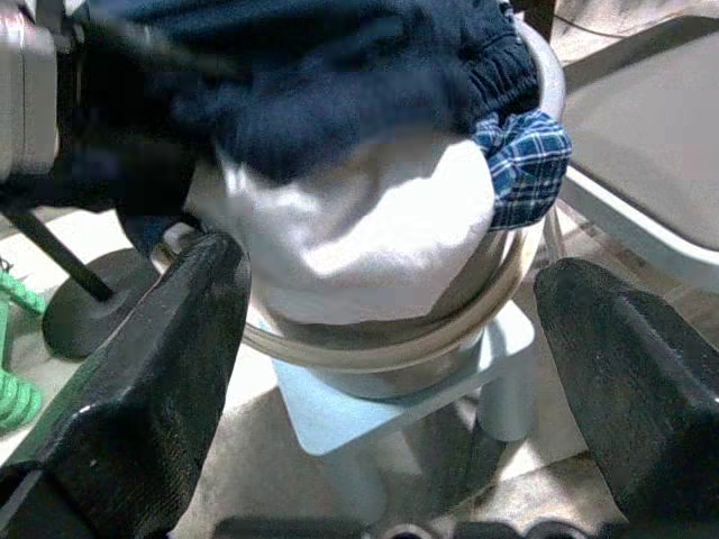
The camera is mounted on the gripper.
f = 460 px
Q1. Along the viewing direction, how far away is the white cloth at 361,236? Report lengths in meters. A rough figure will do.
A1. about 0.23 m

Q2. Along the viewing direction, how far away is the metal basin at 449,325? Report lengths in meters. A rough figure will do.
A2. about 0.34 m

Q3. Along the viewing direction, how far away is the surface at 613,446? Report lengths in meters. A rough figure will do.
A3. about 0.07 m

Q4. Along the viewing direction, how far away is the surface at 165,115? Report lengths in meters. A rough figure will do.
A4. about 0.21 m

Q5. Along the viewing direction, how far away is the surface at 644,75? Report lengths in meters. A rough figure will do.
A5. about 0.57 m

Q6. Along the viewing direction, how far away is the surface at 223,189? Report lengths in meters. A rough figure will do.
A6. about 0.22 m

